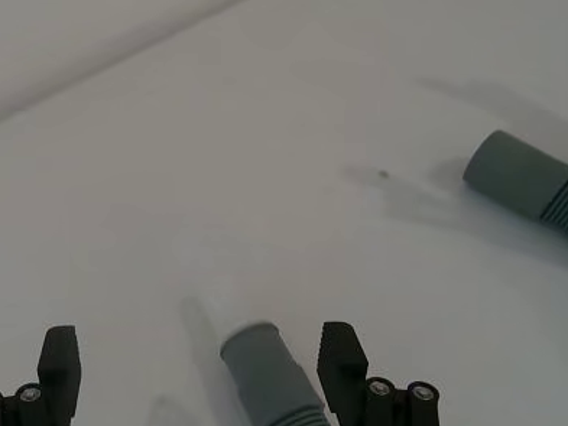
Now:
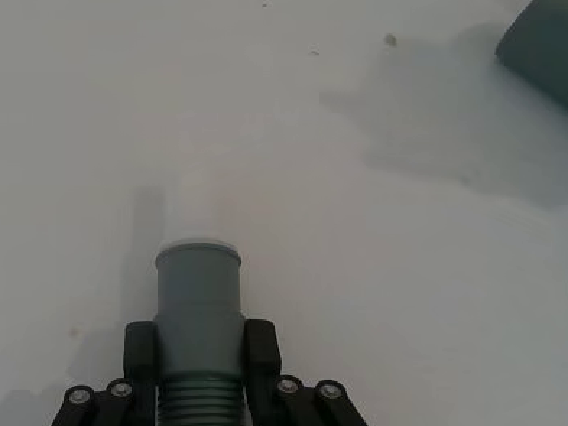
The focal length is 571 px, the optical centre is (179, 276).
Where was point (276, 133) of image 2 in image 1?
[300, 259]
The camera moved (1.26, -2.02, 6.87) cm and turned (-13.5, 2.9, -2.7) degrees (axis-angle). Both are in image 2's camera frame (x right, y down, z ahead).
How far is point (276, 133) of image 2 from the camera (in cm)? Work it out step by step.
Match in image 1: (300, 259)
Lens distortion: small
With the camera's turn undone = (300, 259) rotated by (13.5, -2.9, 2.7) degrees = (278, 127)
Parallax in y = 127 - 133 = -6 px, too small to triangulate
Depth by eye ~ 22.1 cm
